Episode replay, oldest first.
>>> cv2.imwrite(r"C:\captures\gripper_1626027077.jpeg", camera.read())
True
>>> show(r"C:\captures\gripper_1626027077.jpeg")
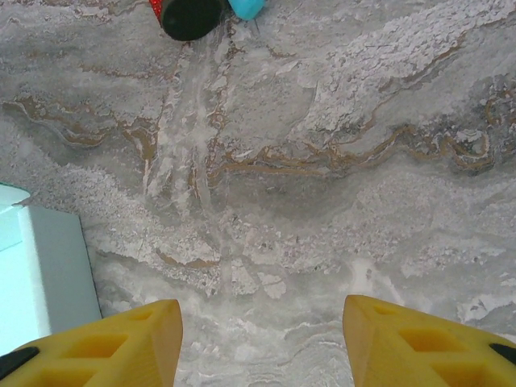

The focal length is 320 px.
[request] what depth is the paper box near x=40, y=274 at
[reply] 0.15 m
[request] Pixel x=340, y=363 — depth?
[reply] 0.16 m
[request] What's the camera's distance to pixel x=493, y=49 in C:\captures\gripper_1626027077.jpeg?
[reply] 0.17 m
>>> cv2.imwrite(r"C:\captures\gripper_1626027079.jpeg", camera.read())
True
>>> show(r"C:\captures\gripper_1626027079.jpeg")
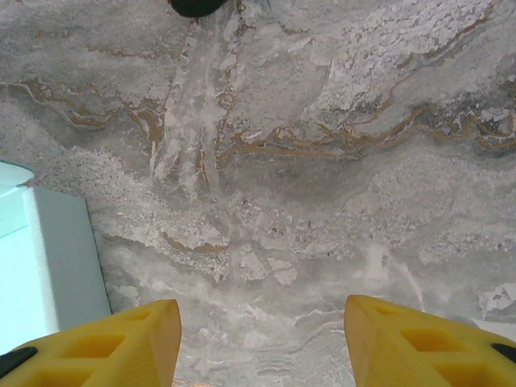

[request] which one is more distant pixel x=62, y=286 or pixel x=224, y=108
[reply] pixel x=224, y=108
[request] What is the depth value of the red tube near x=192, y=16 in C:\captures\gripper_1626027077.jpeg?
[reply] 0.19 m
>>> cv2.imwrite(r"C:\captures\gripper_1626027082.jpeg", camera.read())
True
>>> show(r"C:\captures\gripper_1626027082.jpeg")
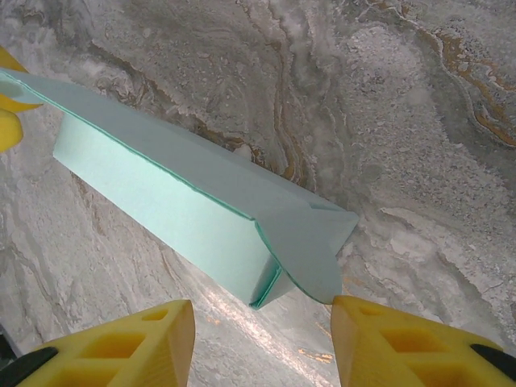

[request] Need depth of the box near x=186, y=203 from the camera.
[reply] 0.13 m
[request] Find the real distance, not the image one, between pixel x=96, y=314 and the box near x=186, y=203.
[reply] 0.23 m
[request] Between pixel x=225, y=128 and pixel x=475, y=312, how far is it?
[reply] 0.21 m
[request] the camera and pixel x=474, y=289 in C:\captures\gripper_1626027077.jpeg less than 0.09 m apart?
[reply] no
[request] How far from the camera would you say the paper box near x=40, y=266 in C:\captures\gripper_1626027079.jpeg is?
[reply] 0.15 m
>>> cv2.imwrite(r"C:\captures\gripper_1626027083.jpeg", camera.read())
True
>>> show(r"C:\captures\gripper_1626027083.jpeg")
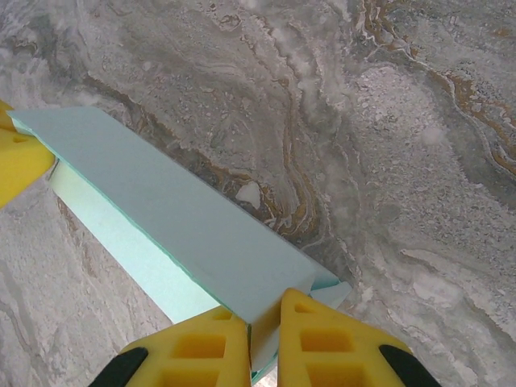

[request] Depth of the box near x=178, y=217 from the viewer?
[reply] 0.11 m
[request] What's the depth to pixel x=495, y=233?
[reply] 0.17 m
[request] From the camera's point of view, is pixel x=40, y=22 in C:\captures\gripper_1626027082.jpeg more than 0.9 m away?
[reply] no
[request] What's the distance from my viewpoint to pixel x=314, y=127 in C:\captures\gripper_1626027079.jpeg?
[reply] 0.17 m
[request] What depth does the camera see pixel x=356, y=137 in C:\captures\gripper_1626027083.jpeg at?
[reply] 0.21 m
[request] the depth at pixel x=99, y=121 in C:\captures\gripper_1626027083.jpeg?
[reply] 0.16 m
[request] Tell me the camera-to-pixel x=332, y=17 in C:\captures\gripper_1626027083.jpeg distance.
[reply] 0.24 m
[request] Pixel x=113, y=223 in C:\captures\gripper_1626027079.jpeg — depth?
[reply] 0.19 m
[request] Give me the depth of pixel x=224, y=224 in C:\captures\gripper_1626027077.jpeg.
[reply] 0.18 m
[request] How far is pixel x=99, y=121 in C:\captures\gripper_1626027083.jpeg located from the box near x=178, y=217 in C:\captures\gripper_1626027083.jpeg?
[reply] 0.08 m
